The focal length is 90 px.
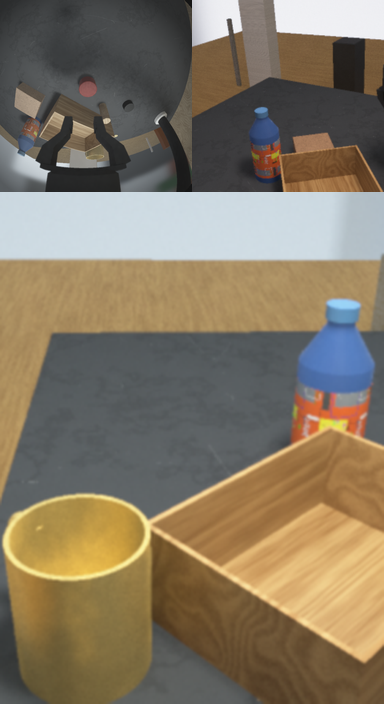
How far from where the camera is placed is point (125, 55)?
216 mm

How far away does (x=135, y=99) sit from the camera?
0.310 meters

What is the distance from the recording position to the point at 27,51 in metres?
0.166

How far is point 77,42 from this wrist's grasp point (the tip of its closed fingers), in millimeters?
182

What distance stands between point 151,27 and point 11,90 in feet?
1.759

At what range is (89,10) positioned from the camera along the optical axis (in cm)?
13.8

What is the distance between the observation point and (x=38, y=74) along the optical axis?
0.695ft

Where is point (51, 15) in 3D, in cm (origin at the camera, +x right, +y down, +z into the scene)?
(-10.0, -20.3, 12.9)

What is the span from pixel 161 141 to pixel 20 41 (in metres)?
2.636

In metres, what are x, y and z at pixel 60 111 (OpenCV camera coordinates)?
(-0.091, 0.039, 0.205)

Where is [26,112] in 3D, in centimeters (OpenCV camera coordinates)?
(-24.4, 6.1, 23.5)

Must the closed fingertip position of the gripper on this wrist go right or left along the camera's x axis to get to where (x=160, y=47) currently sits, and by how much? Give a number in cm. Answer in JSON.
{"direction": "right", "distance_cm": 24.5}

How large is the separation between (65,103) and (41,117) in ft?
0.567

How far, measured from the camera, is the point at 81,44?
0.616 ft

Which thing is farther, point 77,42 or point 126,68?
point 126,68

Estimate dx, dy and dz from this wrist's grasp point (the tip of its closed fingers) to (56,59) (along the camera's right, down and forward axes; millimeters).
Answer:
(-83, -133, 77)

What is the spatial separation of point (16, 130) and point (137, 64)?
0.743 metres

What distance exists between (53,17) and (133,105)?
1.209 feet

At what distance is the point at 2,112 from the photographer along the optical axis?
0.269 metres

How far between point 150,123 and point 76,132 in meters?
0.427

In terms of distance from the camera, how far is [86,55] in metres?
0.205

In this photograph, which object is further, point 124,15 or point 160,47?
point 160,47

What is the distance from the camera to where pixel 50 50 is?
183mm
